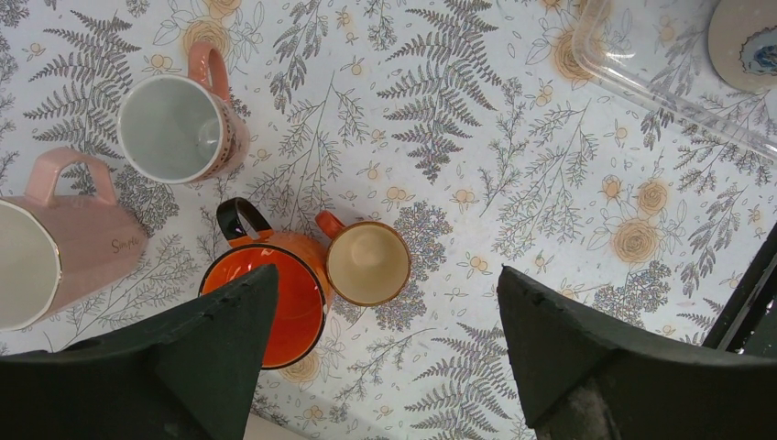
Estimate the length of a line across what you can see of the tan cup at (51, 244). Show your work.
True size ~ 7.4 cm
Opposite edges: (24, 195), (82, 299)
Size in the image = sqrt((82 - 24)**2 + (299 - 195)**2) = 119 px
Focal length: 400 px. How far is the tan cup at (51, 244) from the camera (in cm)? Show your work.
Distance from the camera = focal length * true size / size in the image = 400 * 7.4 / 119 = 24.9 cm
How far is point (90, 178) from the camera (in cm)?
33.9
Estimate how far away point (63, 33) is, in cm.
32.4
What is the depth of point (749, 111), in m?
0.341
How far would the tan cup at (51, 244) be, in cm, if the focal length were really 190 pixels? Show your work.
Distance from the camera = focal length * true size / size in the image = 190 * 7.4 / 119 = 11.8 cm
